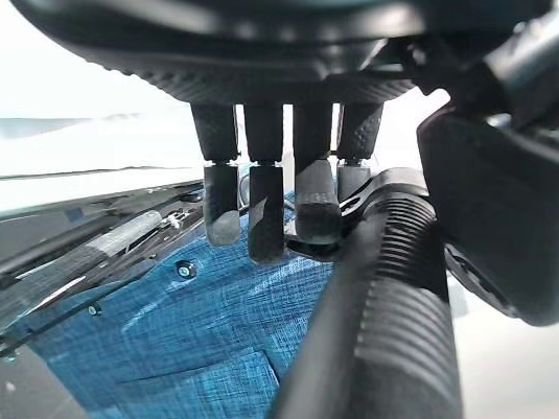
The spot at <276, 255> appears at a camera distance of 12.8 centimeters.
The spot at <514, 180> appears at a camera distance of 6.4 centimeters.
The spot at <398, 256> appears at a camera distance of 7.8 centimeters.
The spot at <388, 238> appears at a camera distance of 8.6 centimeters.
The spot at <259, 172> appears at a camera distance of 13.3 centimeters.
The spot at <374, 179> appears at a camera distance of 13.2 centimeters.
